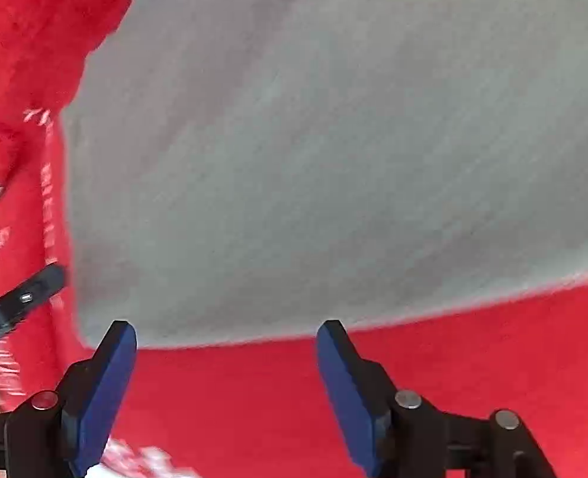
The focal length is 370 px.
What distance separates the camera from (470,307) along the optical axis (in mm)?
143

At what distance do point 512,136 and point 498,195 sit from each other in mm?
26

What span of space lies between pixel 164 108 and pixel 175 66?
3.3 cm

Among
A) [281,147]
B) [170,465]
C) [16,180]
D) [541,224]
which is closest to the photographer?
[541,224]

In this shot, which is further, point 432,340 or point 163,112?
point 163,112

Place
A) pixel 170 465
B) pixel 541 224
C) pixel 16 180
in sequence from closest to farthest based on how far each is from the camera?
pixel 541 224 → pixel 170 465 → pixel 16 180

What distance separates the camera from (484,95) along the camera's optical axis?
0.136m

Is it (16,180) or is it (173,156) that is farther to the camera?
(16,180)

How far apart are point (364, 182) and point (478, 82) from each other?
0.072m

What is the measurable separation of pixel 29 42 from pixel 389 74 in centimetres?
34.7

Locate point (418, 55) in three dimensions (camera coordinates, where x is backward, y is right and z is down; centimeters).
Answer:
(-15.0, 6.2, -8.4)

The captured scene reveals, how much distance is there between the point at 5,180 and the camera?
0.470m

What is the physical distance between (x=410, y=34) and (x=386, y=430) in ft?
0.537

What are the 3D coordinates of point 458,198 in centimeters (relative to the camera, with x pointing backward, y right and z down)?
(-14.5, 7.1, -1.6)

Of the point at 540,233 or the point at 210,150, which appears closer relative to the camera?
the point at 540,233

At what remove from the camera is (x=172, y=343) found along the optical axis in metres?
0.224

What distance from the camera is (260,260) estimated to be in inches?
7.74

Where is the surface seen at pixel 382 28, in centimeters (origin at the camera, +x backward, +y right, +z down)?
(-15.8, 4.8, -10.3)

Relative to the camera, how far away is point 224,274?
0.209 metres

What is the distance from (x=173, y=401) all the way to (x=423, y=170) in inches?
8.44

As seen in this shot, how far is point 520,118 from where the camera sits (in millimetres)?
128

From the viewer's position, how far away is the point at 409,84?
0.154m

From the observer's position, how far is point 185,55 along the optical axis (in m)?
0.228
